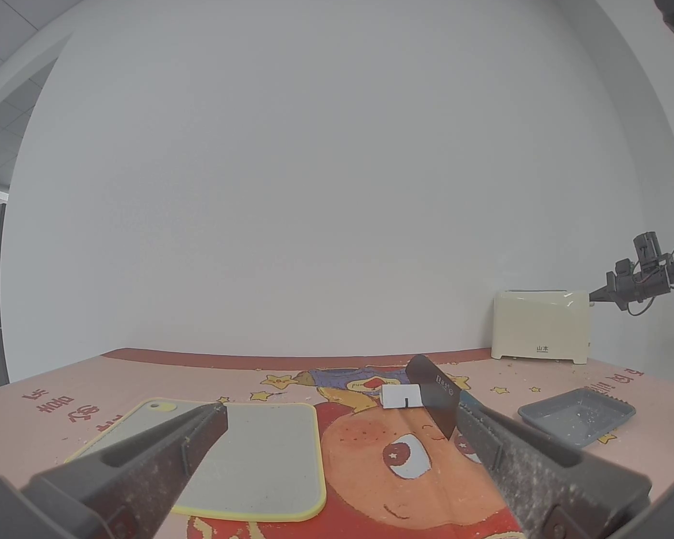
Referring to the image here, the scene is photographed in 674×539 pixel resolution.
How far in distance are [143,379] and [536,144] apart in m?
1.204

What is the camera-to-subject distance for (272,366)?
0.504 m

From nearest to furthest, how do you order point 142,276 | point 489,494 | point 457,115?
1. point 489,494
2. point 142,276
3. point 457,115

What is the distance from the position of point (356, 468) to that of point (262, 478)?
88 millimetres

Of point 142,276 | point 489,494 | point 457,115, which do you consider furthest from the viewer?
point 457,115

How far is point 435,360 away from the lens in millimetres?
532

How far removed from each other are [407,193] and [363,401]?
0.505m

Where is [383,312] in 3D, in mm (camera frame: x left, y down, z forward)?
(-114, 104, 600)

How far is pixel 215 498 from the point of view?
14.1cm

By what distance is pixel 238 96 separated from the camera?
1.960 feet

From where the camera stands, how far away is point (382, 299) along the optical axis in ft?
1.978

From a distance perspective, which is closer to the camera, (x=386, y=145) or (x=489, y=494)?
(x=489, y=494)

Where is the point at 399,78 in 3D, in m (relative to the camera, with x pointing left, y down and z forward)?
(-0.178, -0.554, 0.617)

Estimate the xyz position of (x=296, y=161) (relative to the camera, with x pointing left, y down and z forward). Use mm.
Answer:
(103, -279, 618)

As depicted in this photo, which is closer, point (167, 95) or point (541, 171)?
point (167, 95)

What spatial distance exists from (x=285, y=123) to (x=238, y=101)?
0.514ft

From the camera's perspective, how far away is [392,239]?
2.018 ft

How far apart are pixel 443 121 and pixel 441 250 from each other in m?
0.376

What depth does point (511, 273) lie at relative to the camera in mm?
619

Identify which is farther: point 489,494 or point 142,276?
point 142,276

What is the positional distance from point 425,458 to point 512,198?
0.727 metres

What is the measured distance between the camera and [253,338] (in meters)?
0.582

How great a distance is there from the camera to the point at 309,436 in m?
0.247
